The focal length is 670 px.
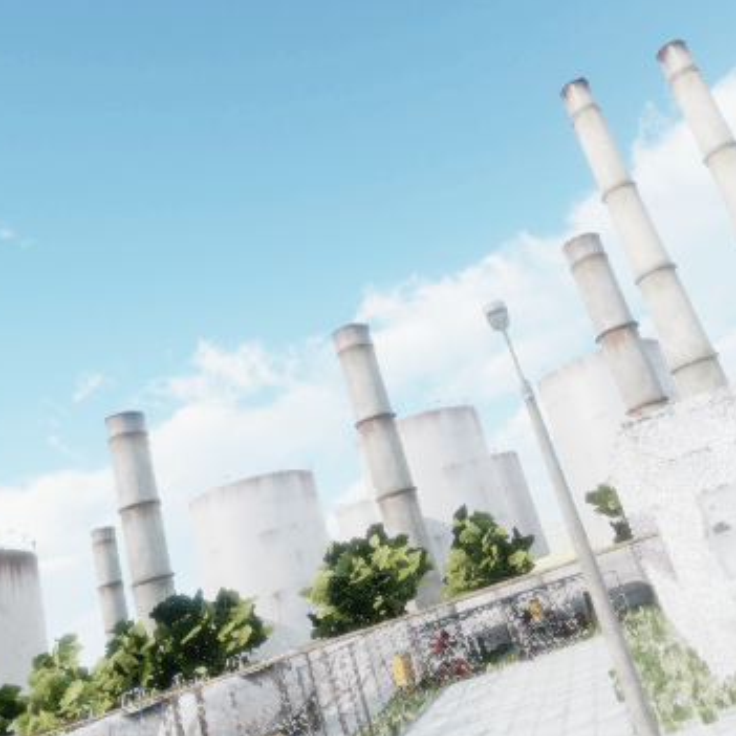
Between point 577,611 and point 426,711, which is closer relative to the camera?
point 426,711

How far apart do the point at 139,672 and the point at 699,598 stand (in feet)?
123

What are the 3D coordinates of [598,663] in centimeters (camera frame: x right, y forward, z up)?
(977, 2700, -1239)

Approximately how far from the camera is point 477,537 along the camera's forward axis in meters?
44.0

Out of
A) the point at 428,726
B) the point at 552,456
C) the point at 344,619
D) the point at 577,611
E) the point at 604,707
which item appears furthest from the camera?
the point at 344,619

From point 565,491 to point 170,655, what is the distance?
39922mm

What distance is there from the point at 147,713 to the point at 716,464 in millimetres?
29316

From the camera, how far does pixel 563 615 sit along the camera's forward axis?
3738cm

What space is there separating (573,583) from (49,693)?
32.0 m

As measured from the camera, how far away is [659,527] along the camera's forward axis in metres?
19.4

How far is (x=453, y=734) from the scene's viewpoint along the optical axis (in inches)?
956

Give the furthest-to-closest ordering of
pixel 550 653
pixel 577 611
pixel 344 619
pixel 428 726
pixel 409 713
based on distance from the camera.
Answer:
1. pixel 344 619
2. pixel 577 611
3. pixel 550 653
4. pixel 409 713
5. pixel 428 726

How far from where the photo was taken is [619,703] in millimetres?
20295

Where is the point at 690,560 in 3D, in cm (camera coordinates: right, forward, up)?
(944, 1830, -565)

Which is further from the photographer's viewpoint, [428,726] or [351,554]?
[351,554]

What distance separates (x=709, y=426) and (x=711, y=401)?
78cm

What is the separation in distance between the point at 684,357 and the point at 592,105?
18.3 metres

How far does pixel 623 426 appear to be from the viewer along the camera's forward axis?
19730 mm

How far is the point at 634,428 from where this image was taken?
1960 cm

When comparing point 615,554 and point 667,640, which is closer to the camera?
point 667,640

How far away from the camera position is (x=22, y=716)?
42.5m

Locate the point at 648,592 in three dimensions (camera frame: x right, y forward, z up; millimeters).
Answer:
(16773, 37700, -13356)

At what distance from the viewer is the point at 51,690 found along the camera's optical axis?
43755 mm
